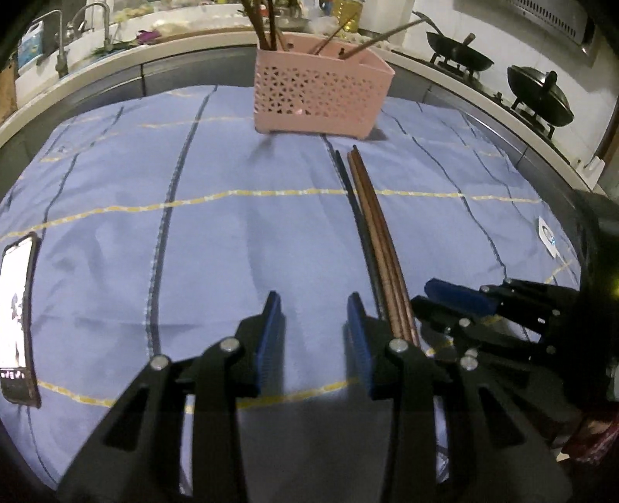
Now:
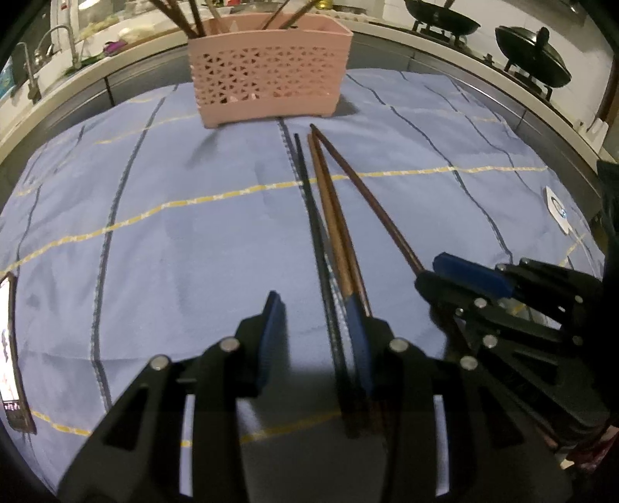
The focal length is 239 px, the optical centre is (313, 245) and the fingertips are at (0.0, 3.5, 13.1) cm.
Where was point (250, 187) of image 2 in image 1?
[307, 189]
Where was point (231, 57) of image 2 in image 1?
[294, 75]
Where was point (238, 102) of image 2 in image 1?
[293, 115]
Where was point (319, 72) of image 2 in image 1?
[363, 101]
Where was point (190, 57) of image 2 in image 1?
[259, 66]
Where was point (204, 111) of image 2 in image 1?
[259, 117]
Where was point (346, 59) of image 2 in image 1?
[385, 93]
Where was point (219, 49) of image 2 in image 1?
[285, 65]
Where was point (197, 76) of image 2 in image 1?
[262, 84]
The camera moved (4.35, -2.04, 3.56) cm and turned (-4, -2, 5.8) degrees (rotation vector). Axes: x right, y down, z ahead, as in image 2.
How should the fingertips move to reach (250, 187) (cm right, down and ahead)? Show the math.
In image 1: (307, 189)
Lens distortion: small
With the camera's turn undone = (307, 189) rotated by (4, 2, -5.8) degrees = (309, 172)
Disparity in x = 309 - 250 = 59 px
Pixels from centre = 309 - 313 = -4 px
Depth = (focal length * move right - pixels from centre * move ahead) / disparity = (239 * 4.35 - (-4) * 3.56) / 59 = (1039.65 - (-14.24)) / 59 = 1053.89 / 59 = 17.9 cm
Right of the camera ≈ -4.9 cm
Down from the camera ≈ -4.4 cm
From the fingertips = (right, down, depth) - fingertips = (-4.9, -4.4, 17.9) - (0.0, 3.5, 13.1) = (-4.9, -7.9, 4.8) cm
Between the fingers? no
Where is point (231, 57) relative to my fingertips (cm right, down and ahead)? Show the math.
In image 1: (294, 75)
Lens distortion: too large to triangulate
Depth ≈ 15.9 cm
Right of the camera ≈ -7.5 cm
Down from the camera ≈ -17.2 cm
From the fingertips = (right, down, depth) - fingertips = (-7.5, -17.2, 15.9) - (0.0, 3.5, 13.1) = (-7.5, -20.7, 2.8) cm
Between the fingers? no
